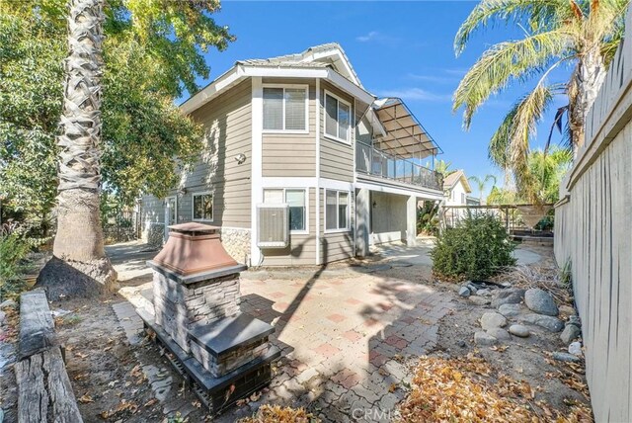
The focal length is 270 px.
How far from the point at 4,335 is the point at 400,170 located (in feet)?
42.2

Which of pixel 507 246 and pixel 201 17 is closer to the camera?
pixel 507 246

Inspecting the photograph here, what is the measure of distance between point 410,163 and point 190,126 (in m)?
9.98

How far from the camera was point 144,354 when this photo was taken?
3.21 metres

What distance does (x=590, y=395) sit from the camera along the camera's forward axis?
2.43 meters

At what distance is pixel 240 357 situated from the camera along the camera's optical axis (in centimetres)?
241

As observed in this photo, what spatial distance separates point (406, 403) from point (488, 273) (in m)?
4.90

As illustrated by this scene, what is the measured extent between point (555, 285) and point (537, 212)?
6284mm

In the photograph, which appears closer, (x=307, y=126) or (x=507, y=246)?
(x=507, y=246)

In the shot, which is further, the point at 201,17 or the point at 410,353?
the point at 201,17

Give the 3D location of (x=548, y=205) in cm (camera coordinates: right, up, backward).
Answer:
(888, 25, -1020)

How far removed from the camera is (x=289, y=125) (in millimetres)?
8250

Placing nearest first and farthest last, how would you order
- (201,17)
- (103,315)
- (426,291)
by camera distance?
(103,315), (426,291), (201,17)

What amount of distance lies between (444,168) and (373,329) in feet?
93.8

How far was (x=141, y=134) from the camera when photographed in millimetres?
7543

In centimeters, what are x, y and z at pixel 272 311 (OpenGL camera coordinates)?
(-76, -172, -459)

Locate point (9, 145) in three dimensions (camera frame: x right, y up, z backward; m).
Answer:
(-6.76, 1.45, -5.89)

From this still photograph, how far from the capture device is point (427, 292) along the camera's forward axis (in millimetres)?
5656

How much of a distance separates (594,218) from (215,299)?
13.3 ft

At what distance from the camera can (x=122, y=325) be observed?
3.98 metres

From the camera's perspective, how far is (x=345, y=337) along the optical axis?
3.66 metres

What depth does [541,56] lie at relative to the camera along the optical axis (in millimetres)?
6781

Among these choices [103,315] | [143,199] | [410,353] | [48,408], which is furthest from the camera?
[143,199]
